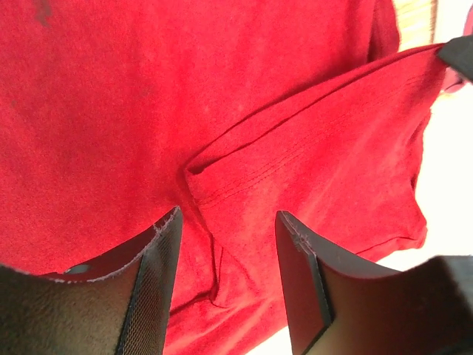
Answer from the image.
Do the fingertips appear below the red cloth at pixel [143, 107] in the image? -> Yes.
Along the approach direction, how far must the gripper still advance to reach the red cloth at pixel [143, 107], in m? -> 0.049 metres.
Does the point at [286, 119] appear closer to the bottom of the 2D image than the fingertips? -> No.
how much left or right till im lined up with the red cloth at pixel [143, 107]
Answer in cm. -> 4.7 centimetres left.
